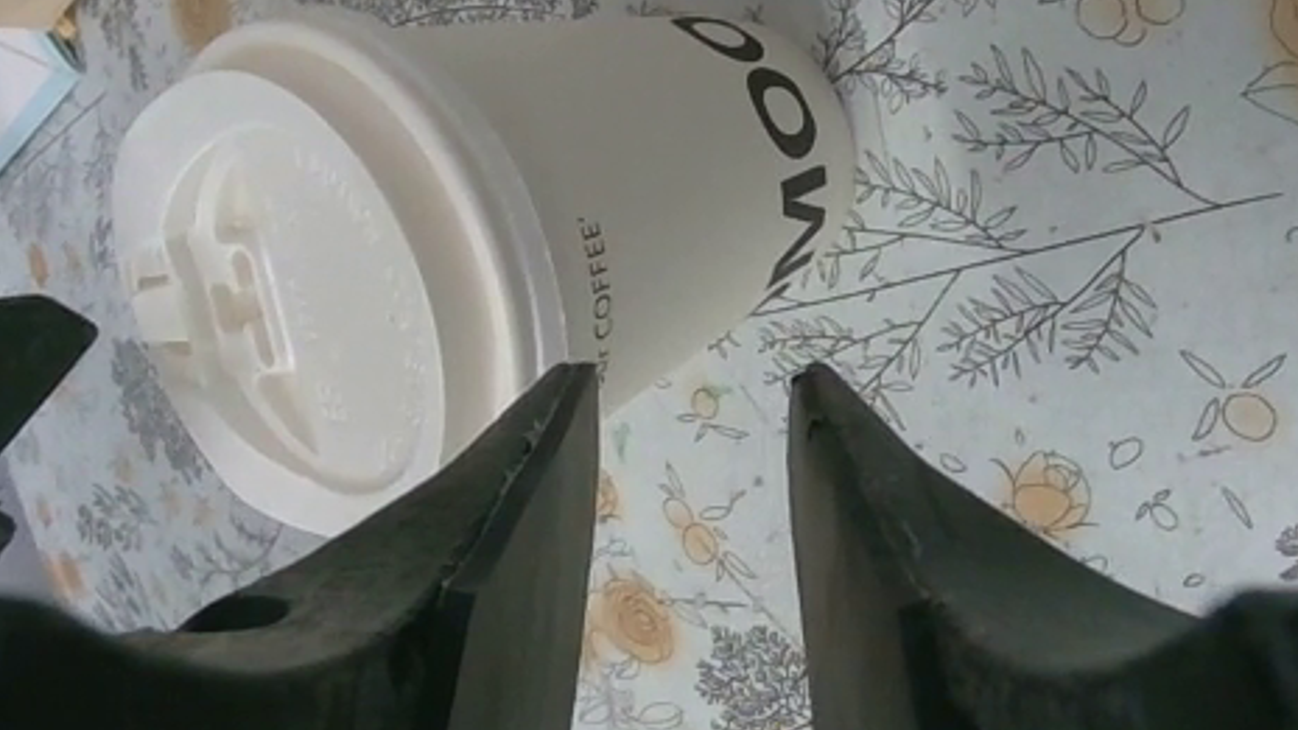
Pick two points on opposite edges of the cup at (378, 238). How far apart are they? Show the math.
True span: about 13.4 cm
Edge pixels: (149, 344), (794, 47)
Span in the image = sqrt((794 - 149)^2 + (344 - 47)^2) = 710 px
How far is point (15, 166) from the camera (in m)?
0.564
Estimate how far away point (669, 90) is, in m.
0.209
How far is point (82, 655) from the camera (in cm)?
3.4
